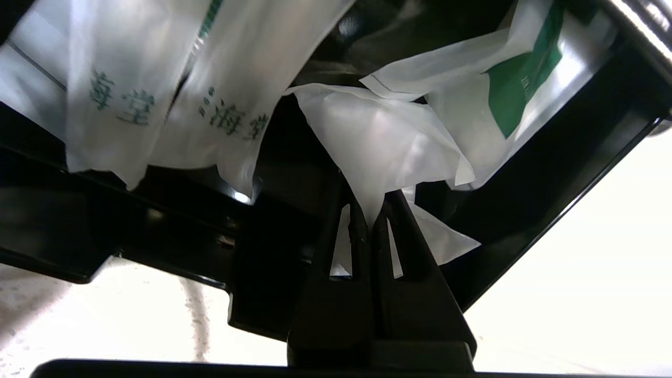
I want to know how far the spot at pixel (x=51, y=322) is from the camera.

16.9 cm

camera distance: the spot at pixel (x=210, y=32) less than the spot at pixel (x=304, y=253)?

yes

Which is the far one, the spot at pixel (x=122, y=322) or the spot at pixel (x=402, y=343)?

the spot at pixel (x=122, y=322)

